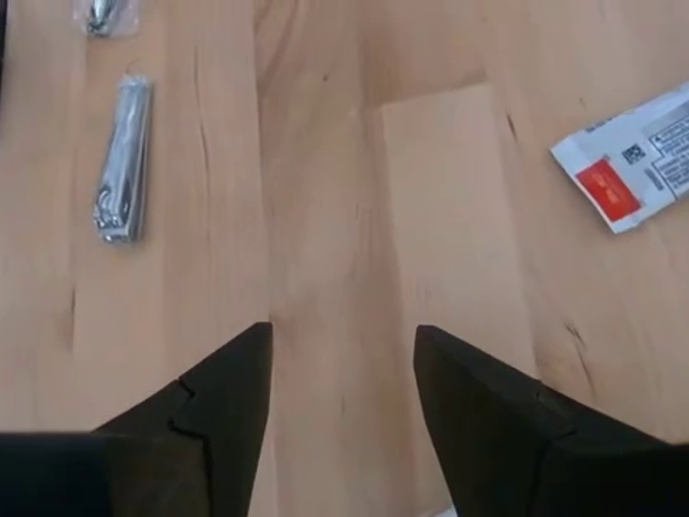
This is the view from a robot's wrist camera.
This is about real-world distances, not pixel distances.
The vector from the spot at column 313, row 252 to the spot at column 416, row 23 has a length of 10cm.
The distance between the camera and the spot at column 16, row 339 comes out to 20cm.
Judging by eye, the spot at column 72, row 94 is 22cm from the camera.
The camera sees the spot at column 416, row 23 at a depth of 19cm.
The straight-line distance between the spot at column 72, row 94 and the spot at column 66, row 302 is 11cm.
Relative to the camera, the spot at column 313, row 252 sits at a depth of 18cm.
